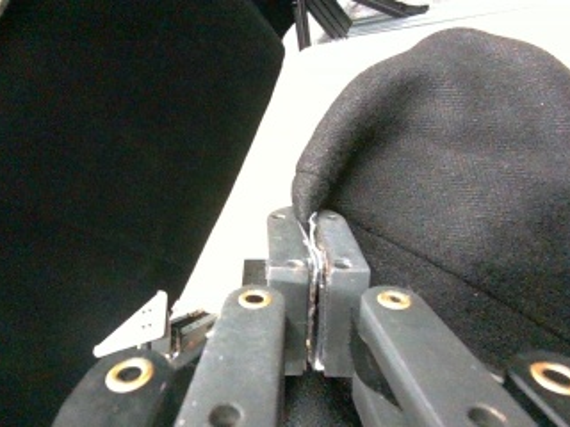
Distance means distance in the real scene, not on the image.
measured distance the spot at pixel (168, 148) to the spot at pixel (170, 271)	44.8 cm
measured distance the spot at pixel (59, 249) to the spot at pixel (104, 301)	24.0 cm
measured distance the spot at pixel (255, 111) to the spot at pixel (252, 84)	9.9 cm
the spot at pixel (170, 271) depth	140.0 cm
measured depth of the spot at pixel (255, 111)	148.5 cm
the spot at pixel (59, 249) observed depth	112.2 cm
